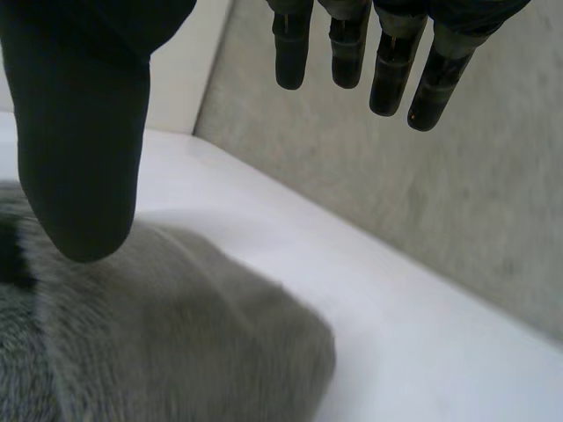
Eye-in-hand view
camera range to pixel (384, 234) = 0.678 m
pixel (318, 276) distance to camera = 0.456 m
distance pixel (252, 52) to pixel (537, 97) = 0.584 m
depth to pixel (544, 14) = 0.516 m
